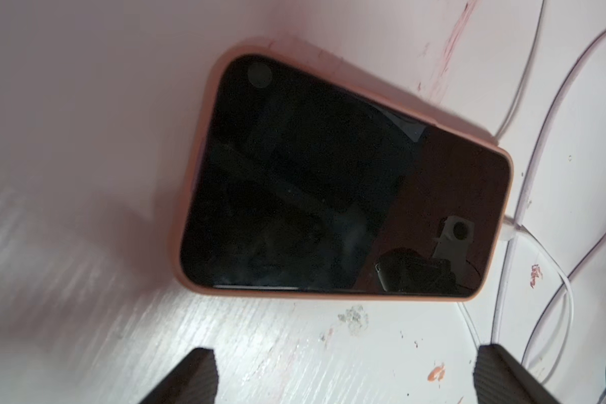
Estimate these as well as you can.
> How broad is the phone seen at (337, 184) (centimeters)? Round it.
I'd estimate 8 centimeters.
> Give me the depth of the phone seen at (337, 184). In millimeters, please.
The phone seen at (337, 184) sits about 129 millimeters away.
